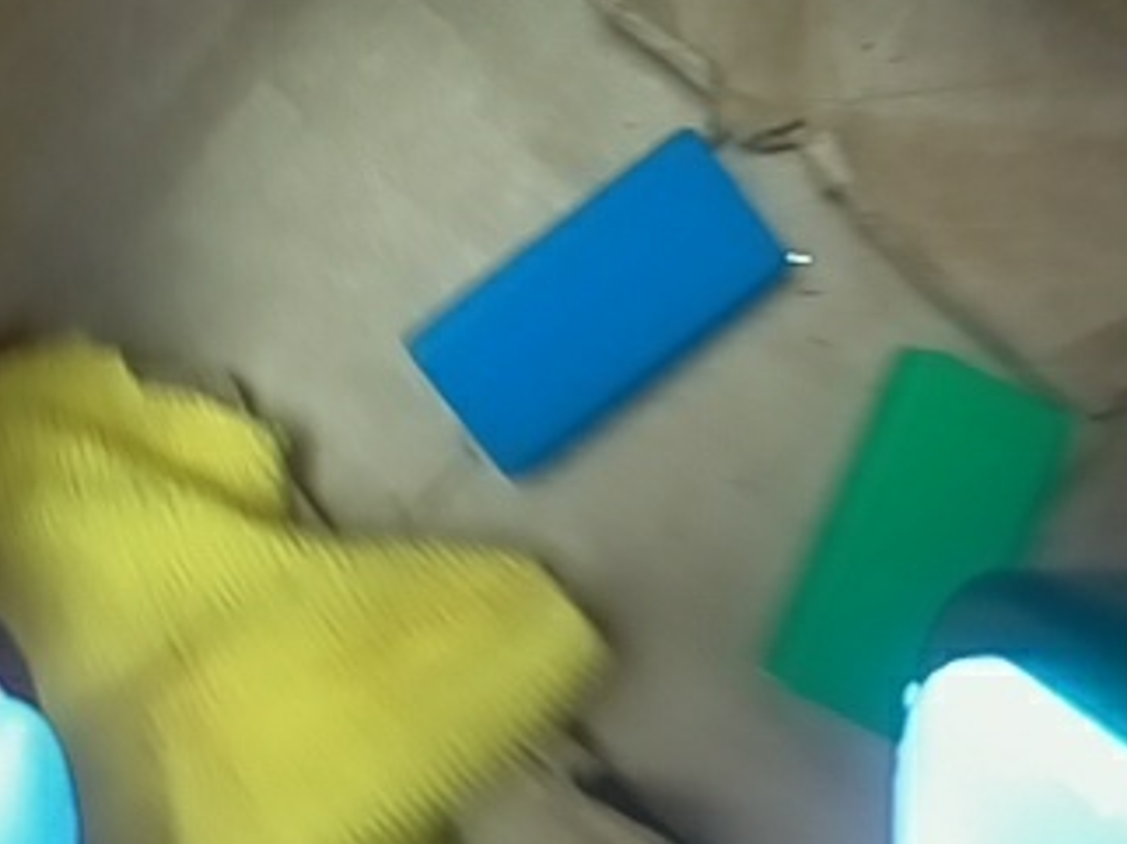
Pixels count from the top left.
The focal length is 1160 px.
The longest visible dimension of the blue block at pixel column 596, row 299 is 0.06 metres.
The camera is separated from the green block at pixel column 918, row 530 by 0.18 metres.
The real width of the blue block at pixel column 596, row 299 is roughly 0.03 metres.
